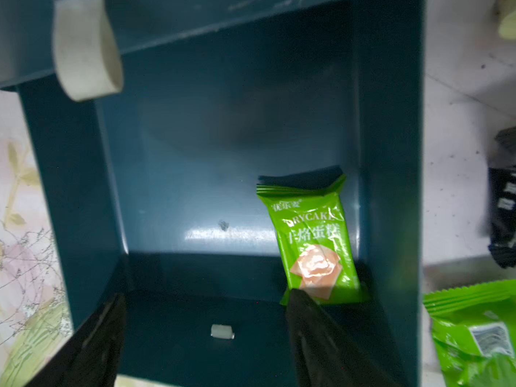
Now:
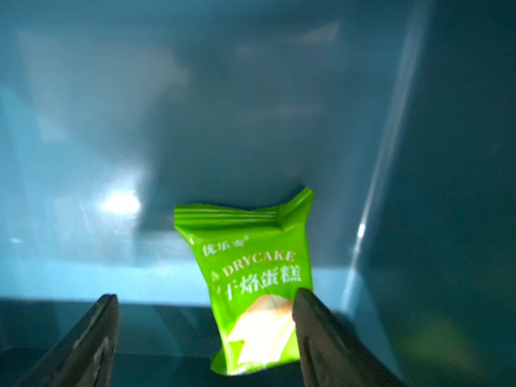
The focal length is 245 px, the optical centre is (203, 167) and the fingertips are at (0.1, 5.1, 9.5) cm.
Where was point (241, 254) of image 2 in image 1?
[298, 213]
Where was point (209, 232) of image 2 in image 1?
[276, 197]
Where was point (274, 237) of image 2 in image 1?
[318, 201]
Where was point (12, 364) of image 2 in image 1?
[134, 299]
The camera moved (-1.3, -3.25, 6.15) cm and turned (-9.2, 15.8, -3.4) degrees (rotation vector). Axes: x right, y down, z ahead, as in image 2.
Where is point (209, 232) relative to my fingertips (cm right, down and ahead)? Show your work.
In image 1: (276, 197)
Lens distortion: small
With the camera's turn undone = (276, 197) rotated by (9.2, -15.8, 3.4) degrees = (205, 159)
Parallax in y = 159 - 232 = -73 px
Pixels from centre = 159 - 167 = -8 px
Depth = (focal length * move down - pixels from centre * move ahead) / parallax = (245 * (-3.25) - (-8) * 6.15) / (-73) = (-796.25 - (-49.2)) / (-73) = -747.05 / (-73) = 10.2 cm
Right of the camera: about 0.2 cm
Down from the camera: about 2.5 cm
Offset = (right, down, depth) - fingertips = (0.2, 2.5, 10.2) - (0.1, 5.1, 9.5) = (0.1, -2.6, 0.7) cm
If I closed now, would that point be between the fingertips? no
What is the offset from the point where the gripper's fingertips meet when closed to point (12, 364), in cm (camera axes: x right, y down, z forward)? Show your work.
In image 1: (134, 299)
Lens distortion: small
With the camera's turn undone = (134, 299) rotated by (9.2, -15.8, 3.4) degrees = (54, 258)
Parallax in y = 258 - 364 = -106 px
Pixels from centre = 258 - 167 = 91 px
Depth = (focal length * move down - pixels from centre * move ahead) / parallax = (245 * (-3.25) - 91 * 6.15) / (-106) = (-796.25 - 559.65) / (-106) = -1355.9 / (-106) = 12.8 cm
Right of the camera: about -10.0 cm
Down from the camera: about 9.6 cm
Offset = (right, down, depth) - fingertips = (-10.0, 9.6, 12.8) - (0.1, 5.1, 9.5) = (-10.1, 4.5, 3.3) cm
If I closed now, would that point be between the fingertips? no
